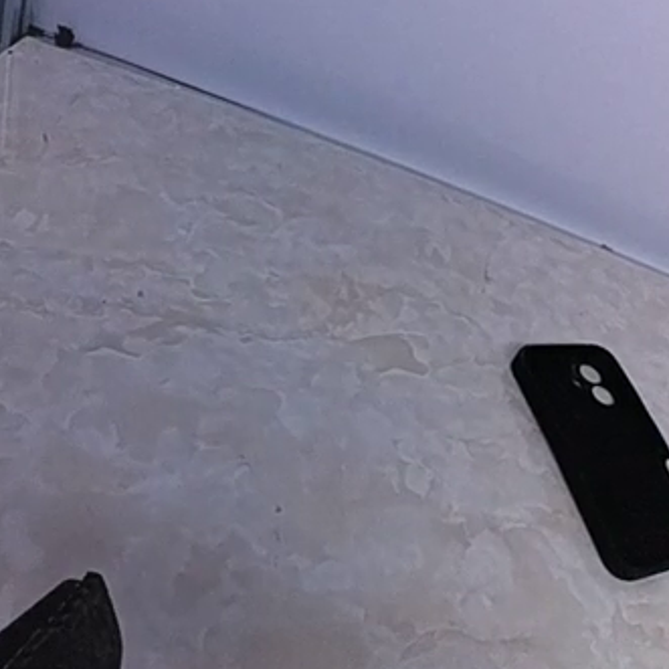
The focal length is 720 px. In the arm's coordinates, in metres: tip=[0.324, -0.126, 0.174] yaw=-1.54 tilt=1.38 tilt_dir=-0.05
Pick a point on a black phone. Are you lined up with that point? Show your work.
Black phone: at (635, 502)
Going straight down, the gripper lands: below the image
Offset right in the image ≈ 0.196 m
Offset up in the image ≈ 0.155 m
Image right, in the arm's axes = (cos(yaw), sin(yaw)) = (cos(-1.54), sin(-1.54)) = (0.031, -1.000)
Image up, in the arm's axes = (-sin(yaw), cos(yaw)) = (1.000, 0.031)
Move = offset right * image right + offset up * image up = 0.196 * (0.031, -1.000) + 0.155 * (1.000, 0.031) = (0.161, -0.191) m
Target = tip + move = (0.324, -0.126) + (0.161, -0.191) = (0.485, -0.317) m
Length of the move = sqrt(0.161^2 + (-0.191)^2) = 0.250 m
Lined up (within 0.02 m)? 0.250 >= 0.02, so no
